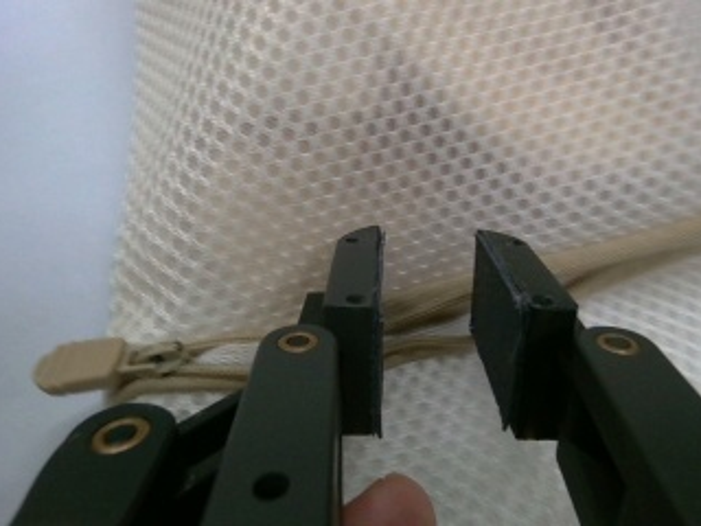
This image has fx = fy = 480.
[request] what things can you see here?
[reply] mesh fabric, a beige zipper, a black gripper, a fingertip
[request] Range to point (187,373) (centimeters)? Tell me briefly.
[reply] Depth: 10.6 centimeters.
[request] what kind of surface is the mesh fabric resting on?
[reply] it looks like a plain, pale bluish-white surface.
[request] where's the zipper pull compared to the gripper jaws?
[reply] the zipper pull is to the left of the gripper jaws, at the edge of the mesh.
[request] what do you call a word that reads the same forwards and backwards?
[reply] a palindrome
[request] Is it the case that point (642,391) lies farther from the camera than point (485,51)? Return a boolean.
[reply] false
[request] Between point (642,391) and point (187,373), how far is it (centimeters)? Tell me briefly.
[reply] approx 8.8 centimeters
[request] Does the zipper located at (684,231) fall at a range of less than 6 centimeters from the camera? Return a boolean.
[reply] false
